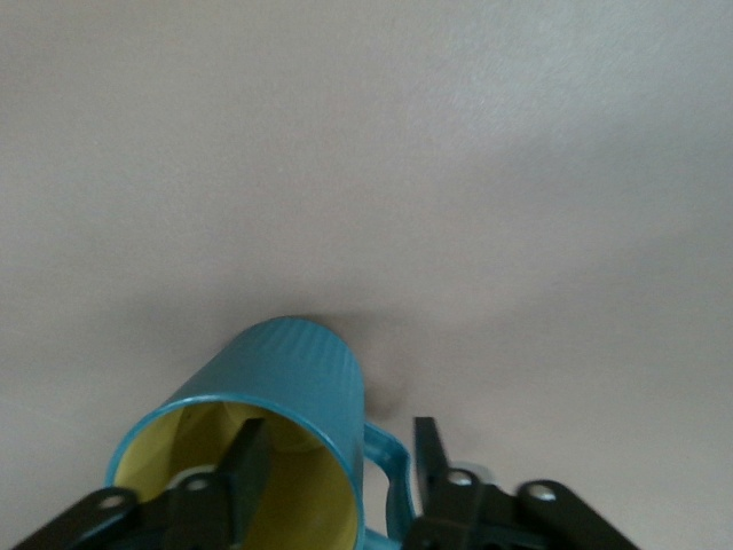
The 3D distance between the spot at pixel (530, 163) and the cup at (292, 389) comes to 15 centimeters.
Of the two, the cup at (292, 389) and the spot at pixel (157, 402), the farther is the spot at pixel (157, 402).
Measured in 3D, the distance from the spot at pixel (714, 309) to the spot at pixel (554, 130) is 12 centimeters.
